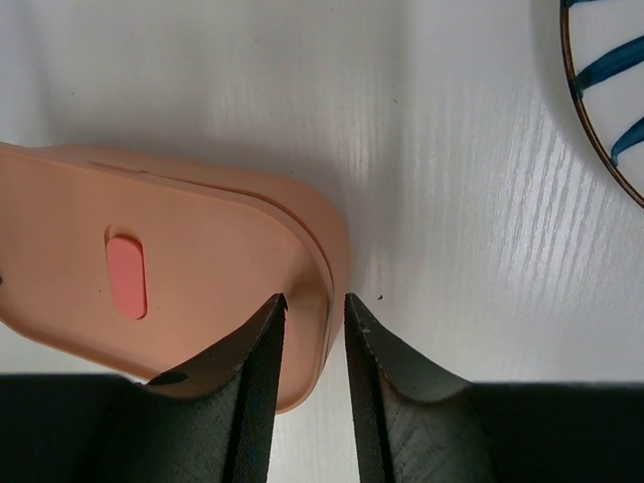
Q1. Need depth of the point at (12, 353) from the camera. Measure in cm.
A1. 30.4 centimetres

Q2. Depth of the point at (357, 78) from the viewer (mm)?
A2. 165 millimetres

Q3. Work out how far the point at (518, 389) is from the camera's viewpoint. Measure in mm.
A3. 34 millimetres

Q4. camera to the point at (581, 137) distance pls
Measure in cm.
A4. 14.9 centimetres

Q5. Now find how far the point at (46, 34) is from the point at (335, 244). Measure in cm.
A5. 18.5 centimetres

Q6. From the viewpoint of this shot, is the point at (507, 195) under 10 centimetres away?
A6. no

